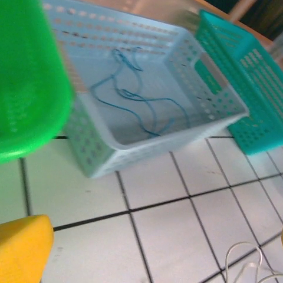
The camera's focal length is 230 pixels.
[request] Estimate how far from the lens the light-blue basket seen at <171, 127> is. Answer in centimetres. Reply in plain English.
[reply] The camera sees the light-blue basket seen at <171, 127> at a depth of 38.5 cm.
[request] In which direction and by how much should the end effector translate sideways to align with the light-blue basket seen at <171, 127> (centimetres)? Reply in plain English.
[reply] To line the gripper up with the light-blue basket seen at <171, 127>, it needs to move 1.0 cm to the right.
